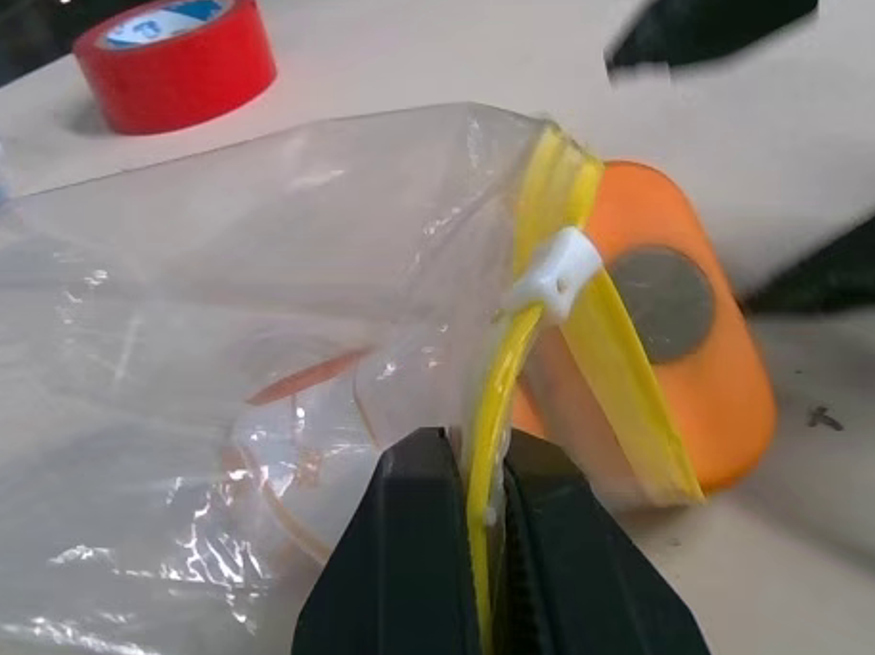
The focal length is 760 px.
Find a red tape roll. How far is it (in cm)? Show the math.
Position in the image: (177, 56)
Edge pixels: (90, 88), (266, 36)
Size in pixels = √((266 − 90)² + (88 − 36)²) = 184 px
Physical size ≈ 10.3 cm
Distance = focal length × physical size / size in pixels = 760 × 10.3 / 184 = 42.5 cm
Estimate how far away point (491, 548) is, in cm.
7.5
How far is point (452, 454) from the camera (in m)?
0.08
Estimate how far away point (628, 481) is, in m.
0.15
